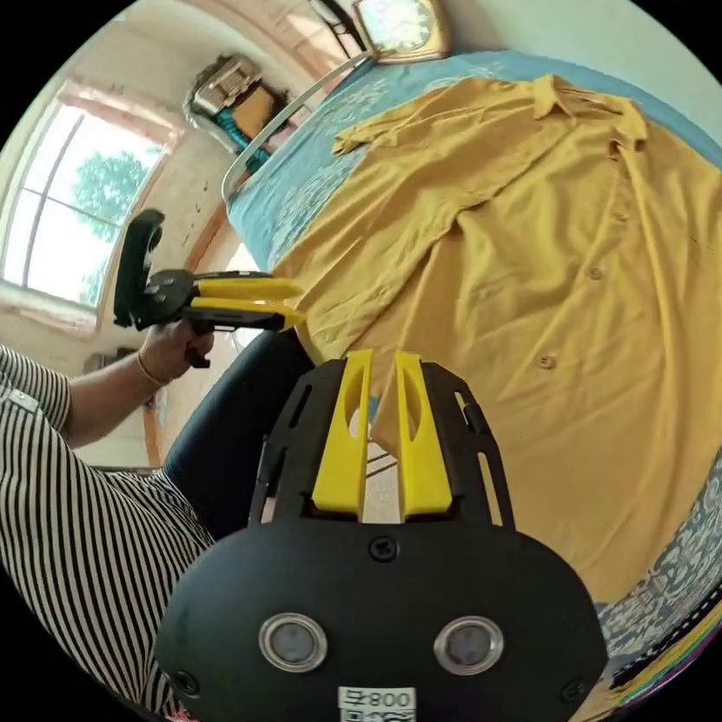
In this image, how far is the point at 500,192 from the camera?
0.243m

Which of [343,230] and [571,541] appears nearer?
[571,541]

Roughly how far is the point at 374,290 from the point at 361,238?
103mm

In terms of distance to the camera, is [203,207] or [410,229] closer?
[410,229]

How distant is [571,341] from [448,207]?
23.5cm

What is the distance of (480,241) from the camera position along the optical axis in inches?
9.92

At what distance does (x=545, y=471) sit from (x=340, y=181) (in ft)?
1.867

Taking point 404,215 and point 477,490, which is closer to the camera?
point 477,490

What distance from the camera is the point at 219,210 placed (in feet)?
7.093

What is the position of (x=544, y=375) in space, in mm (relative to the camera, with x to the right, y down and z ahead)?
(176, 15, 194)

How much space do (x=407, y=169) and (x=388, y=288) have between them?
0.760 ft

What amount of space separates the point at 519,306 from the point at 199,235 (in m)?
3.198

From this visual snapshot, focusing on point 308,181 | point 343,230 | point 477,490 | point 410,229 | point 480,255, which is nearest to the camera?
point 477,490

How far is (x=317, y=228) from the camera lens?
41.0 cm

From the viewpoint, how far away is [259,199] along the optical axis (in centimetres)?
59.9

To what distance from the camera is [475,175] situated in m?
0.267

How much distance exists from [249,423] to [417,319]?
0.921 ft

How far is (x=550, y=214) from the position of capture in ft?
0.671

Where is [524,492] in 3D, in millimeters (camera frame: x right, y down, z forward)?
(151, 125, 177)

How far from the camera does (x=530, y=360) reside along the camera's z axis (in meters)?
0.204

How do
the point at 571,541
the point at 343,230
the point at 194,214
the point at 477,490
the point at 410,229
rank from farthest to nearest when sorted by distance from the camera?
1. the point at 194,214
2. the point at 343,230
3. the point at 410,229
4. the point at 571,541
5. the point at 477,490

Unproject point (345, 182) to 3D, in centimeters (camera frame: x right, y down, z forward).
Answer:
(-3.8, -34.8, 40.4)

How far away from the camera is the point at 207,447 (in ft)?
1.036
